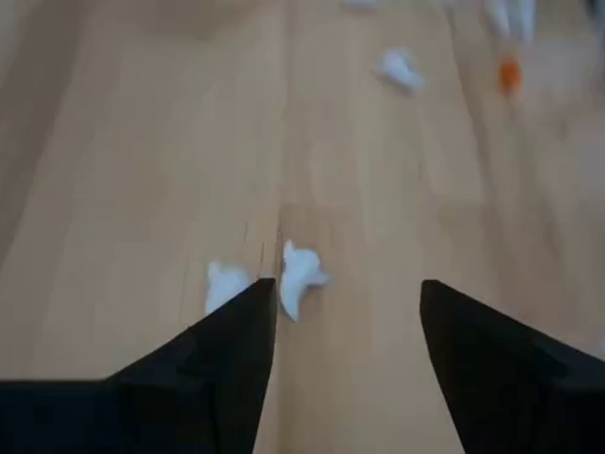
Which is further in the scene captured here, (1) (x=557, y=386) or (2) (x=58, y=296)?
(2) (x=58, y=296)

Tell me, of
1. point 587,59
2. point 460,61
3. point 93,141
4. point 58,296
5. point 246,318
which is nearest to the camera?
point 246,318

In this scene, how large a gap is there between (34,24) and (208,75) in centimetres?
9.2

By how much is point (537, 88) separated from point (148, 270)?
1.074ft

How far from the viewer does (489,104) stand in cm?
29.9

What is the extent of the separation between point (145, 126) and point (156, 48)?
0.190 feet

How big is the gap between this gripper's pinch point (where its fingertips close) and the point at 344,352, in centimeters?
8.4

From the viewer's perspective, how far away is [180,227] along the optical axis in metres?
0.192

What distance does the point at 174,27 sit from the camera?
0.249 m

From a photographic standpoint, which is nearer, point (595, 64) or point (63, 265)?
point (63, 265)

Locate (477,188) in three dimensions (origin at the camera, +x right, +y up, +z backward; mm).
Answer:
(111, 24, -255)

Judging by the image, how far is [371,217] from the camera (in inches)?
8.77

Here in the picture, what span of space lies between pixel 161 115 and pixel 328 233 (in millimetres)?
107

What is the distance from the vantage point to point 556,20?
0.390m

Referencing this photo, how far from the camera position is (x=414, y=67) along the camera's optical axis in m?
0.294

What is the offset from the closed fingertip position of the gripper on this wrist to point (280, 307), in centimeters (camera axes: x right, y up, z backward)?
(-2.5, -1.6, -7.7)

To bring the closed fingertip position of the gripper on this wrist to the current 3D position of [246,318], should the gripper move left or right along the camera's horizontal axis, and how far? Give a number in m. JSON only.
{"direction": "left", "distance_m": 0.026}

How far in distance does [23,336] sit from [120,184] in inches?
2.92

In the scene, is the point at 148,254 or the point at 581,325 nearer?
the point at 148,254

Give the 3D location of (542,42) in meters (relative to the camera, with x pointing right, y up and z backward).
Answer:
(0.220, 0.170, -0.364)

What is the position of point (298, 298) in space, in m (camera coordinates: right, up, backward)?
(-0.002, -0.033, -0.187)

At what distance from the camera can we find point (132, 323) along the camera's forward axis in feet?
0.549

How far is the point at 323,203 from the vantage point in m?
0.219

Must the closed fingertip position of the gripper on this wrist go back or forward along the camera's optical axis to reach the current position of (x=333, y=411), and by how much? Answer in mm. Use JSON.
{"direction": "forward", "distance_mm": 62}

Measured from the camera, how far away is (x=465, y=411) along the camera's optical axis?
0.081 metres

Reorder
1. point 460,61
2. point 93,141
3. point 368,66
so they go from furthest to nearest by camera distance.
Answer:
point 460,61, point 368,66, point 93,141

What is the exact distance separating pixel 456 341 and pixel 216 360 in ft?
0.164
